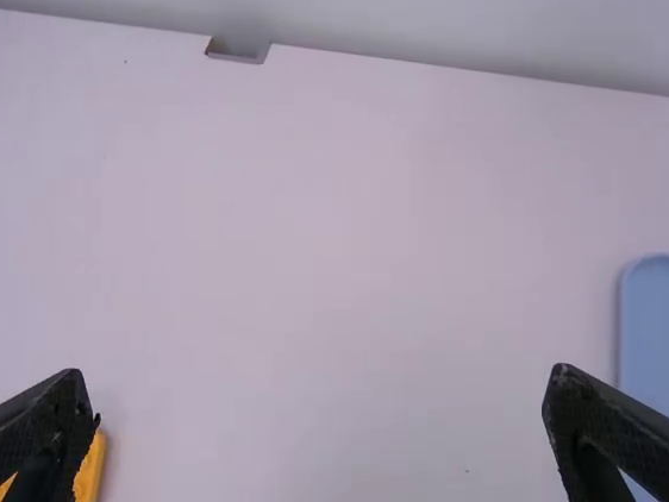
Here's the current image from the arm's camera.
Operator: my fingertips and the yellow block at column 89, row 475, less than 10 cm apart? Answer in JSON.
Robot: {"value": false}
